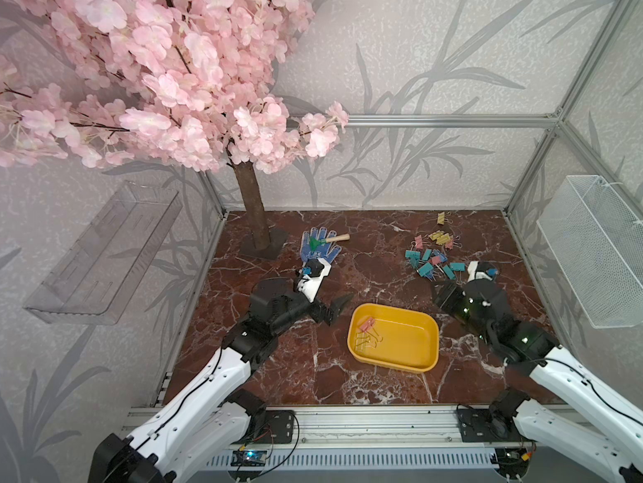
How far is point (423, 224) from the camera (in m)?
1.190
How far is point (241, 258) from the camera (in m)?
1.083
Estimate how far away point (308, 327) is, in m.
0.924
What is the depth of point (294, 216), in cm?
121.9
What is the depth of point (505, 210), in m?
1.271
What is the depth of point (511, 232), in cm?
118.2
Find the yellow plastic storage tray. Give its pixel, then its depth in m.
(412, 337), 0.898 m
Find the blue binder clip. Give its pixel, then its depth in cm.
(436, 253), 105.7 cm
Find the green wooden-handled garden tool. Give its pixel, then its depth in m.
(315, 242), 1.116 m
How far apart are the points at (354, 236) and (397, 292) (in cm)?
27.1
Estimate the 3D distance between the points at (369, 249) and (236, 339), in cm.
63.1
